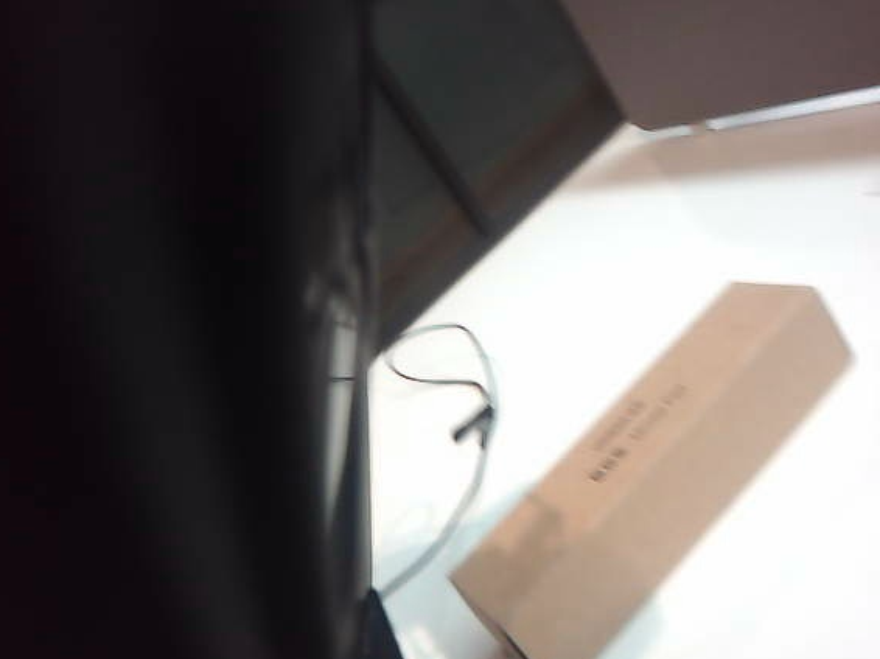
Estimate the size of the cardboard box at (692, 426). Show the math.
Actual span ≈ 28.7 cm
Edge pixels: (502, 640), (814, 292)
Apparent span = √((814 - 502)² + (640 - 292)²) = 467 px
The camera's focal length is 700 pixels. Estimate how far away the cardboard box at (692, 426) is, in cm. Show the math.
Depth = focal length × actual span / apparent span = 700 × 28.7 / 467 = 43.0 cm
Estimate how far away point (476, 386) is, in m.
0.759
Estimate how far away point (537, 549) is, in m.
0.415
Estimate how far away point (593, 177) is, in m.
1.027
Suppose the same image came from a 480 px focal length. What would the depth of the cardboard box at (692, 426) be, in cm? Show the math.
Depth = focal length × actual span / apparent span = 480 × 28.7 / 467 = 29.5 cm
